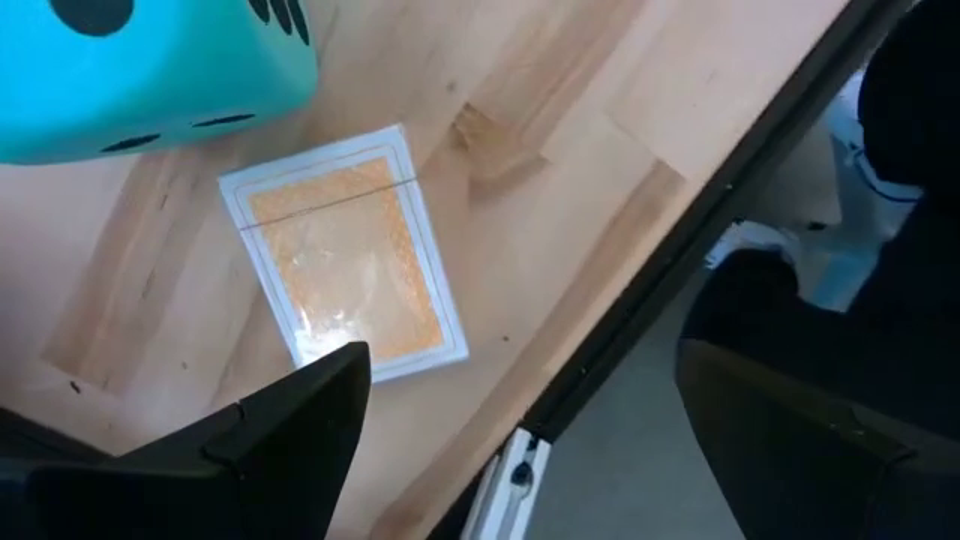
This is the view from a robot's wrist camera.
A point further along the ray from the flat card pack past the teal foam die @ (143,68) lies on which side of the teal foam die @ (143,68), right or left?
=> Left
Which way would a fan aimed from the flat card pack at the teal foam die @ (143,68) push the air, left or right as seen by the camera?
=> Left
